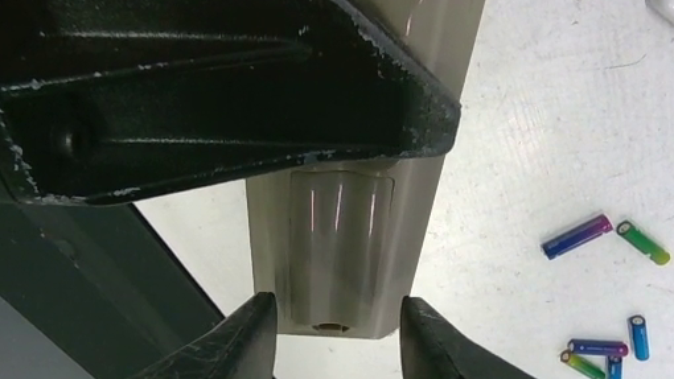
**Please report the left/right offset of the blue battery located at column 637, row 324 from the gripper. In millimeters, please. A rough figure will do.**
Roughly 216 millimeters right for the blue battery located at column 637, row 324.

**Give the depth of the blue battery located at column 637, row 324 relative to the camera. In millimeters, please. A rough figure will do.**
Looks like 377 millimeters.

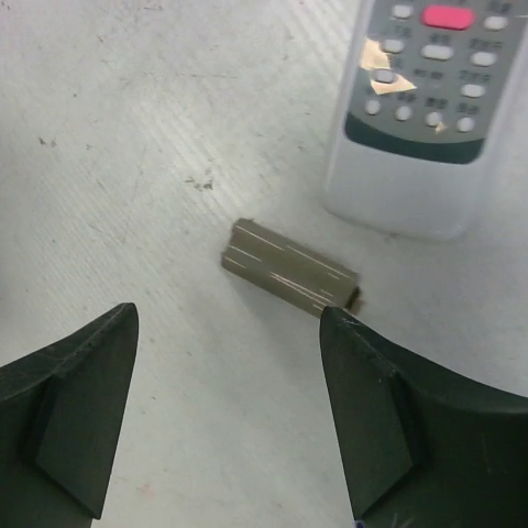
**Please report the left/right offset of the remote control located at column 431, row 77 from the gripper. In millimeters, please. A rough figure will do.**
Roughly 65 millimeters right for the remote control.

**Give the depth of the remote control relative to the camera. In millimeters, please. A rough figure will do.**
Looks like 135 millimeters.

